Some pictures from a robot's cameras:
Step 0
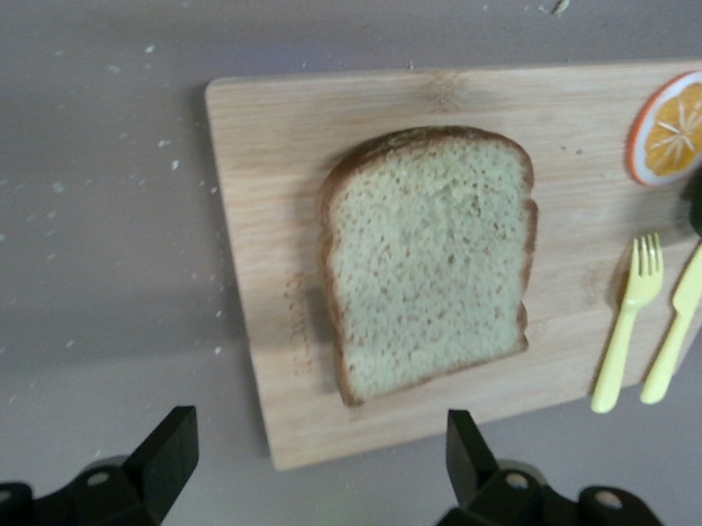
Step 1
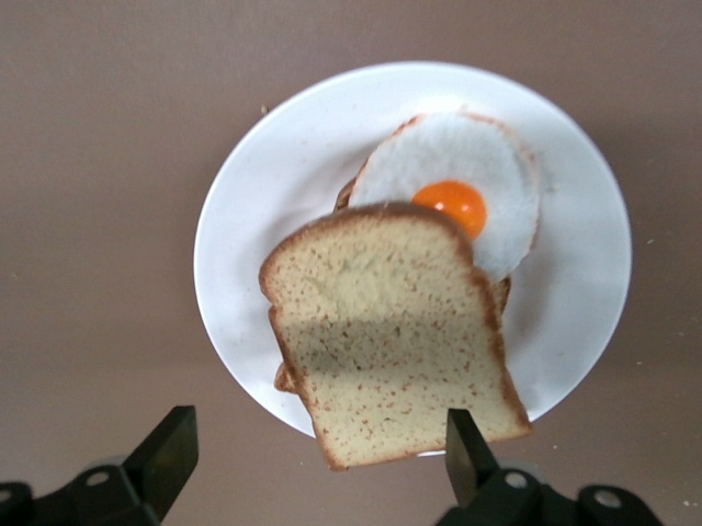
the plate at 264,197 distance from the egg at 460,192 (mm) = 95
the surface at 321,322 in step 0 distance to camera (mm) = 228
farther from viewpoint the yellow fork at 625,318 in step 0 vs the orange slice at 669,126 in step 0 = yellow fork
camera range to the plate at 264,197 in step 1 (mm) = 211
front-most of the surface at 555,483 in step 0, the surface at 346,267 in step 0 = surface at 346,267 in step 0
